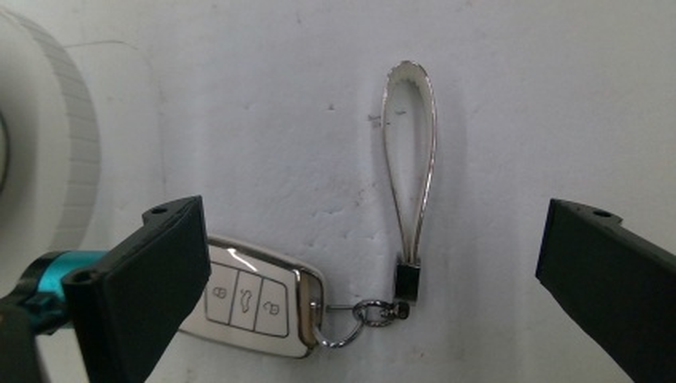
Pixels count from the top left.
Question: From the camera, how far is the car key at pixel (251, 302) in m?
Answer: 0.135 metres

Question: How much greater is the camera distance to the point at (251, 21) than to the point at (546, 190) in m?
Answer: 0.022 metres

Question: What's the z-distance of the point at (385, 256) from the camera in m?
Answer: 0.143 metres

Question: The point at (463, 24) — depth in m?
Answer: 0.143 metres

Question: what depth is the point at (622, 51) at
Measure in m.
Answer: 0.133 metres

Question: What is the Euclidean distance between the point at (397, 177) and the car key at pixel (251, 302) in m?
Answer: 0.077 metres

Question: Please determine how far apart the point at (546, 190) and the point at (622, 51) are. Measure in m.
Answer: 0.061 metres

